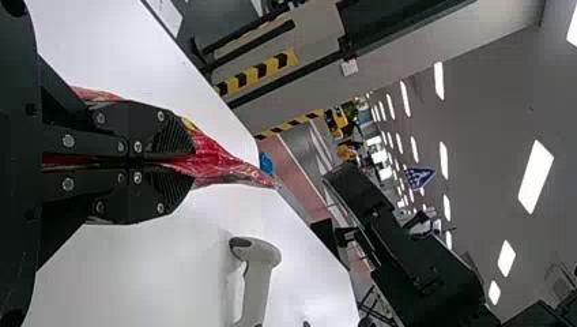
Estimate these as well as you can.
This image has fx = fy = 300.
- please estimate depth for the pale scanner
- about 0.47 m
